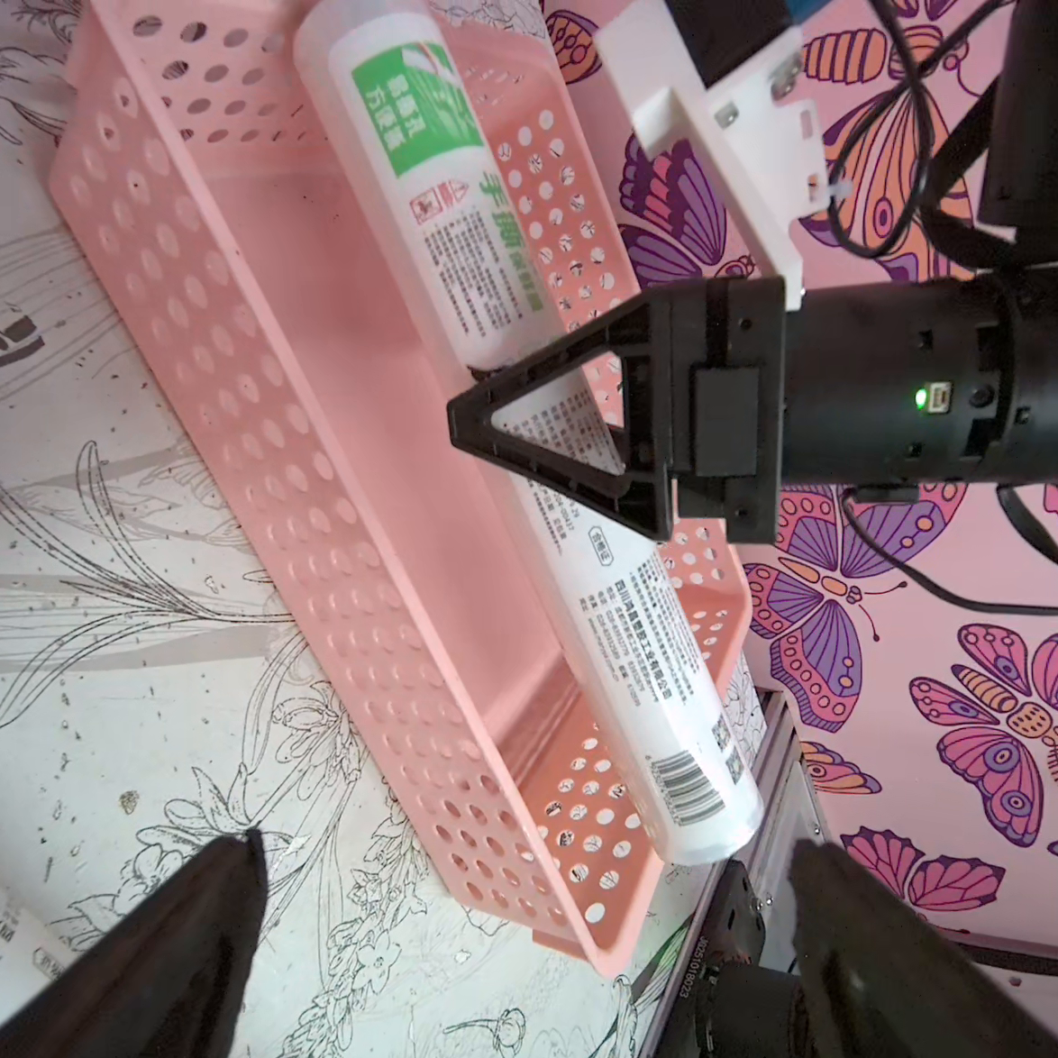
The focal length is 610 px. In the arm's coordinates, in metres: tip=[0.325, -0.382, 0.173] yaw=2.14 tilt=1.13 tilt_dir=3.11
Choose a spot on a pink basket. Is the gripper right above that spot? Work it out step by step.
Pink basket: at (201, 189)
Spot straight below the gripper: (143, 829)
Gap right in the picture: about -0.045 m (measured in the arm's xy plane; from this camera angle, the point appears right of the landing spot)
Gap up in the picture: about 0.157 m
Picture right, in the arm's axes = (cos(yaw), sin(yaw)) = (cos(2.14), sin(2.14)) = (-0.539, 0.842)
Picture up, in the arm's axes = (-sin(yaw), cos(yaw)) = (-0.842, -0.539)
Move = gap right * picture right + gap up * picture up = -0.045 * (-0.539, 0.842) + 0.157 * (-0.842, -0.539) = (-0.108, -0.123) m
Target = tip + move = (0.325, -0.382) + (-0.108, -0.123) = (0.217, -0.505) m
Length of the move = sqrt((-0.108)^2 + (-0.123)^2) = 0.164 m
Lined up (within 0.02 m)? 0.164 >= 0.02, so no
